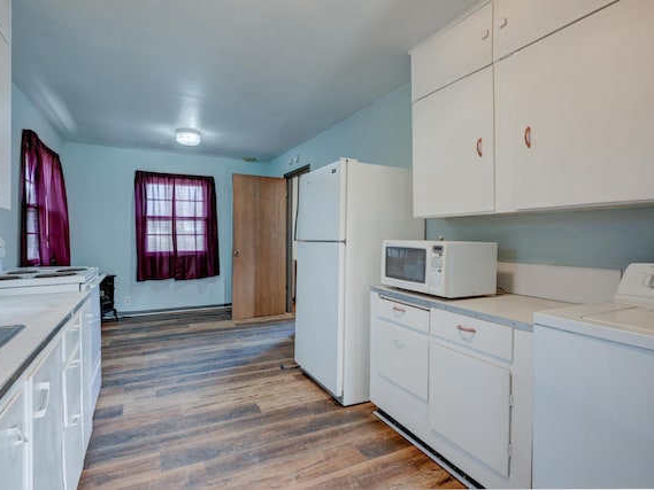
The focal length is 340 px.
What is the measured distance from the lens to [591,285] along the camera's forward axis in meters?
1.67

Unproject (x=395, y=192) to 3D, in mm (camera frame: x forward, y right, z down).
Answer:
(2534, 507, -392)

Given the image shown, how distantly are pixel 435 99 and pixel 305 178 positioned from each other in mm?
1172

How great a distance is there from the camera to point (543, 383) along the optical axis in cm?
115

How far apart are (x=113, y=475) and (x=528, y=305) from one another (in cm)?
218

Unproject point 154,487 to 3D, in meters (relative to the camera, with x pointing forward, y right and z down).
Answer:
(1.56, -0.81, 1.13)

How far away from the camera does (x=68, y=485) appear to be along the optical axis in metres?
1.27

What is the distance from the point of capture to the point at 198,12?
185cm

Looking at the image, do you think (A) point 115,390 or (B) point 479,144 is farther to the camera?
(A) point 115,390

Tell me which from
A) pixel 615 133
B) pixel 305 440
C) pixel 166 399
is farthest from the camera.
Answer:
pixel 166 399

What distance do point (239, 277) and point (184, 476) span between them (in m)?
3.23

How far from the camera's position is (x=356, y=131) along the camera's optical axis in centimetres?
341

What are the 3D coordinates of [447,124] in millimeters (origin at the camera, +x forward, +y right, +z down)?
(2004, 700, -704)

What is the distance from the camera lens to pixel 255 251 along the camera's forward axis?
4.88 metres

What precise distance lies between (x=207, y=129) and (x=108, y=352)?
2.60 m

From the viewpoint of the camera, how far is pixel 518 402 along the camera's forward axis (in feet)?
4.59

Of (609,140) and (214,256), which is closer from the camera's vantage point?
(609,140)

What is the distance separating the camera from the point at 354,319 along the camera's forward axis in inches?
96.1

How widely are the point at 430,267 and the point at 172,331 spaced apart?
3.44 meters

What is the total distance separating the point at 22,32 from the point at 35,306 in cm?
182

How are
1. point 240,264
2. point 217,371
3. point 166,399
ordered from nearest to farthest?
point 166,399 < point 217,371 < point 240,264

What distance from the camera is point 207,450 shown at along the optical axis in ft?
6.08

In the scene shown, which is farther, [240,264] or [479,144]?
[240,264]
